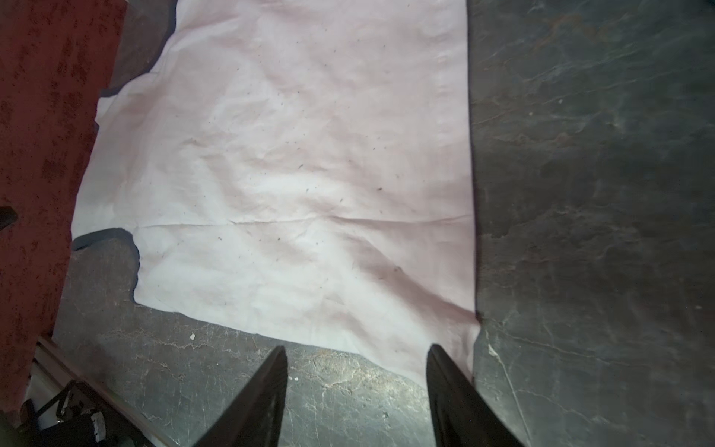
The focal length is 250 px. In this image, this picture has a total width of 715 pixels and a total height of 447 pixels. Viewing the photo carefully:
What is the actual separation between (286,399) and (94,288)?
1.433 feet

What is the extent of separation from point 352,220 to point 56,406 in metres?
0.571

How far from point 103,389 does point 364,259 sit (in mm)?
467

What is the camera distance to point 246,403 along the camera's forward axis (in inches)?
2.64

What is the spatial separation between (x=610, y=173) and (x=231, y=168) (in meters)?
0.356

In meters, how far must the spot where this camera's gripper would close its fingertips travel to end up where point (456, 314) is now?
0.121

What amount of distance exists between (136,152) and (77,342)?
325 millimetres

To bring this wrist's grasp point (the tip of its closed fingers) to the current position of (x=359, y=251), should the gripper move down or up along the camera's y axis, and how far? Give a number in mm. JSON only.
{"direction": "up", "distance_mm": 22}

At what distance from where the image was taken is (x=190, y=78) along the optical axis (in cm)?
39.0

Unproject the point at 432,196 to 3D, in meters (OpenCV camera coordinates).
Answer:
(0.065, -0.017, 0.205)

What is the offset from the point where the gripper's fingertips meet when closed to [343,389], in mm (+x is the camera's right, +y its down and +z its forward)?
(-7, 87, 120)

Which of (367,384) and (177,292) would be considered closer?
(367,384)

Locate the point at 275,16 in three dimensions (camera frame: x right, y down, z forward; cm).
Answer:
(-10.0, -24.2, 32.1)

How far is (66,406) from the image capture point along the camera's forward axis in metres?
0.391

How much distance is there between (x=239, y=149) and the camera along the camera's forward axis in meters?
0.315

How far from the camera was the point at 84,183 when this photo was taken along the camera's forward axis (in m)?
0.514

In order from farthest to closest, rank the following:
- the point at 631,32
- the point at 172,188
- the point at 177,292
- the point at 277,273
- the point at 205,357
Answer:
the point at 172,188
the point at 177,292
the point at 205,357
the point at 277,273
the point at 631,32

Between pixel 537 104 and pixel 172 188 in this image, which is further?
pixel 172 188

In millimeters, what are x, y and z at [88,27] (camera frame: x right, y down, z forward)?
(-572, -387, 542)

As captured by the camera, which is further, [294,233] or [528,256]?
[294,233]

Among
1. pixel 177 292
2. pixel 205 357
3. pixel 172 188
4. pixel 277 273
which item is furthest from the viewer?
pixel 172 188

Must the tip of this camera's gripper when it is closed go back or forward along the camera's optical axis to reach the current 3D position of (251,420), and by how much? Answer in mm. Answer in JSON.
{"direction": "back", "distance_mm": 30}

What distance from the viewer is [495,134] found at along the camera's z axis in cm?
19.1

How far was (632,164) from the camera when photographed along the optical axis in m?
0.155

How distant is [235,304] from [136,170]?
0.318 m

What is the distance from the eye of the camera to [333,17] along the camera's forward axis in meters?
0.278

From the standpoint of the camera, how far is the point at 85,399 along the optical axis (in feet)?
1.227
